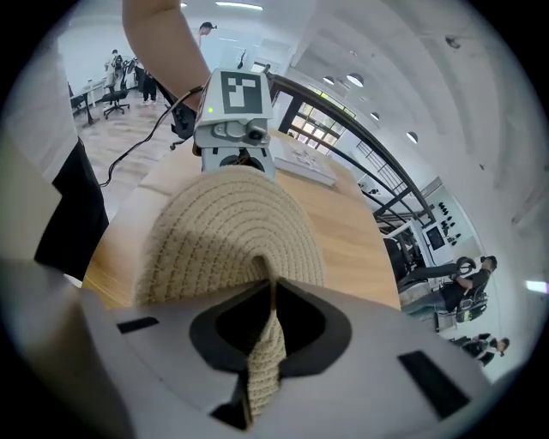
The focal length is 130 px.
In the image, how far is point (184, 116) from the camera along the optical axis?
83.8 centimetres

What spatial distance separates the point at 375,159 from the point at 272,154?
307.27 inches

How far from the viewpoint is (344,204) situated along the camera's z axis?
1.470 ft

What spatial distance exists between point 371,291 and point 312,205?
0.983 ft

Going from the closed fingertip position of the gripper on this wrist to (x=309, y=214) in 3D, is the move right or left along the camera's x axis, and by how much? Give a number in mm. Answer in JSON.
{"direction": "right", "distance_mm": 102}

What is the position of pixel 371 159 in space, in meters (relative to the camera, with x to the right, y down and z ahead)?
(5.218, -3.050, 5.622)

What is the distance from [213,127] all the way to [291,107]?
2.431 ft

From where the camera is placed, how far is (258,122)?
0.459ft

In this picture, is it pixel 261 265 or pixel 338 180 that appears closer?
pixel 261 265

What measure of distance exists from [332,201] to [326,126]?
8344 millimetres

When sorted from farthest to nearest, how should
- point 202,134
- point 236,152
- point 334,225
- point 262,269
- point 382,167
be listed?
1. point 382,167
2. point 334,225
3. point 236,152
4. point 202,134
5. point 262,269

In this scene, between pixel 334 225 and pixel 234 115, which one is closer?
pixel 234 115

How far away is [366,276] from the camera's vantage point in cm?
29.9

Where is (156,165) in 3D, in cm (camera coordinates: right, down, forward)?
(-26.3, -11.5, 22.2)

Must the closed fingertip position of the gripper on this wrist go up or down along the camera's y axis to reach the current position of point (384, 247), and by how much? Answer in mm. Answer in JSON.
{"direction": "down", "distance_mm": 72}

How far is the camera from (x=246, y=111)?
0.411ft

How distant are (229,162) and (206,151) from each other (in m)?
0.034

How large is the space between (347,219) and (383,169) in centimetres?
729.5

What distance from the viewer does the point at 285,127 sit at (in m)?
0.719

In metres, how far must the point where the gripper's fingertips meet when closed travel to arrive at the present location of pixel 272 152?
0.387

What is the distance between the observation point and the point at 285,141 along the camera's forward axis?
0.466 m

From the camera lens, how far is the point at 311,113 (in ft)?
19.178

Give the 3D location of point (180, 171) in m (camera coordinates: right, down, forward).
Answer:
(-0.206, -0.102, 0.243)

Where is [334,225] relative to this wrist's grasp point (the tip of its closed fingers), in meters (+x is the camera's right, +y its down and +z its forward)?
(0.187, -0.029, 0.250)

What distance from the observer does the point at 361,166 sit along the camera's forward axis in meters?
0.885

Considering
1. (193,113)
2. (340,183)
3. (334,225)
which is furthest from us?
(193,113)

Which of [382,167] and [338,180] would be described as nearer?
[338,180]
